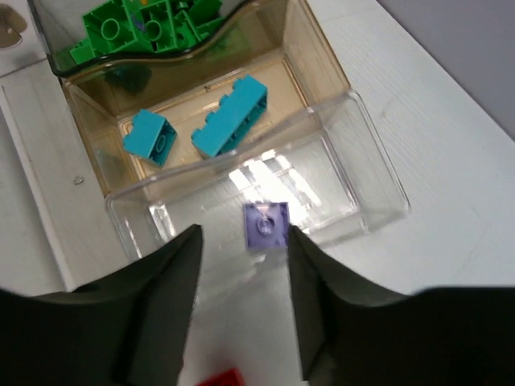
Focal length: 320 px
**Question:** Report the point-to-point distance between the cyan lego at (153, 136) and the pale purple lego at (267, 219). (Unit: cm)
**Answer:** 9.8 cm

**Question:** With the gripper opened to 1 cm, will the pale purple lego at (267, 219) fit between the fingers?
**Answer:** No

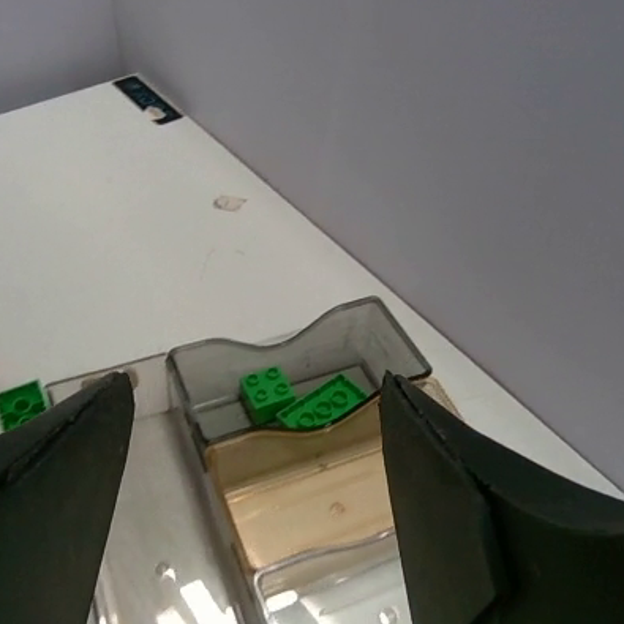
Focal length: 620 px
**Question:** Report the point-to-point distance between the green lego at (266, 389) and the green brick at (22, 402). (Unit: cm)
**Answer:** 17.0 cm

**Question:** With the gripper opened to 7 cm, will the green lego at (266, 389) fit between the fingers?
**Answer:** Yes

